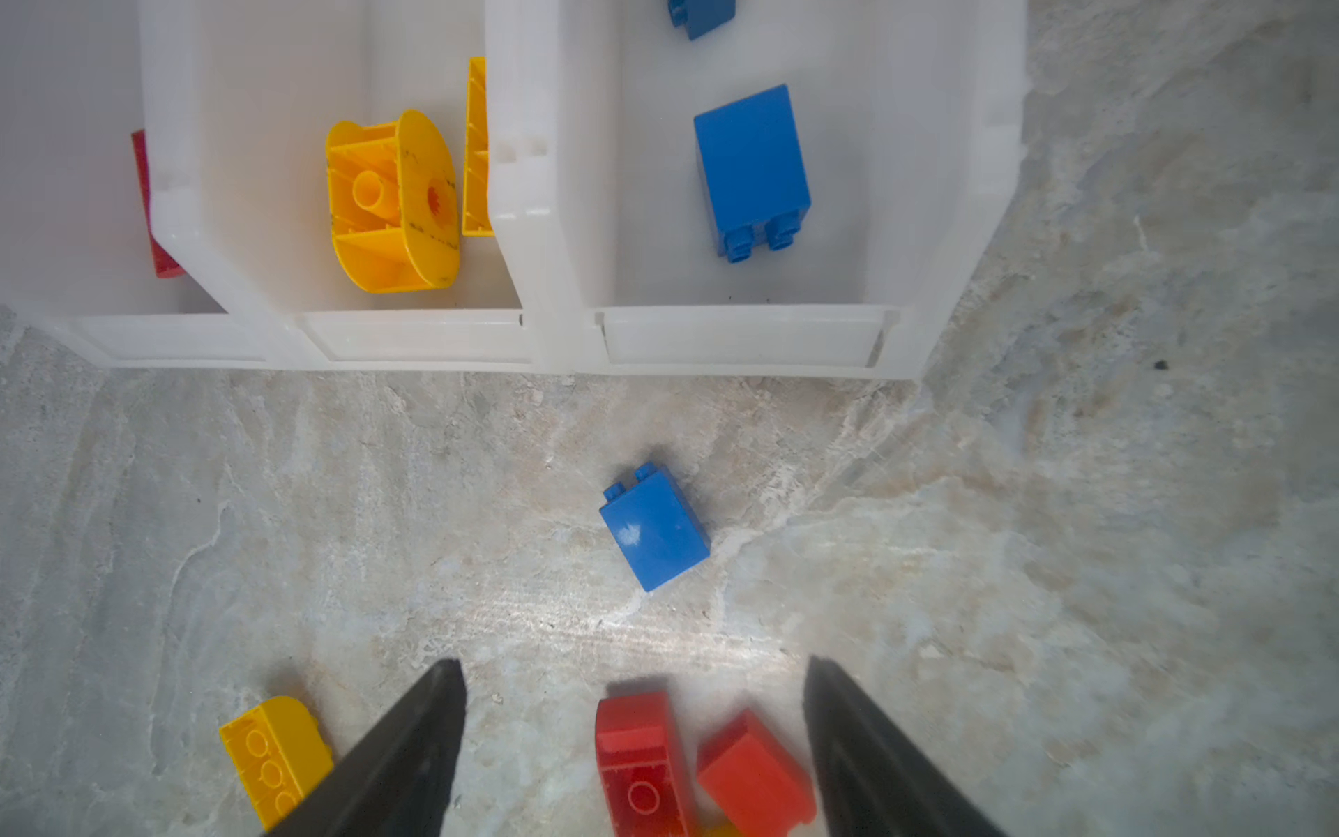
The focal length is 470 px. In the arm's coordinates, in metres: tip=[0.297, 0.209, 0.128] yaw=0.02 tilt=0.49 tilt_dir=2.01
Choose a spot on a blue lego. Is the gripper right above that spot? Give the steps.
Blue lego: pixel (648, 515)
Where the gripper would land: (683, 545)
Error right in the picture ≈ -0.014 m
Error up in the picture ≈ 0.011 m
Picture right, in the arm's axes = (cos(yaw), sin(yaw)) = (cos(0.02), sin(0.02)) = (1.000, 0.020)
Picture up, in the arm's axes = (-sin(yaw), cos(yaw)) = (-0.020, 1.000)
Move = error right · picture right + error up · picture up = -0.014 · (1.000, 0.020) + 0.011 · (-0.020, 1.000) = (-0.014, 0.011) m
New position = tip + move = (0.297, 0.209) + (-0.014, 0.011) = (0.283, 0.220) m
Distance to move = √((-0.014)² + 0.011²) = 0.018 m
Lined up (within 0.02 m)? 0.018 < 0.02, so yes
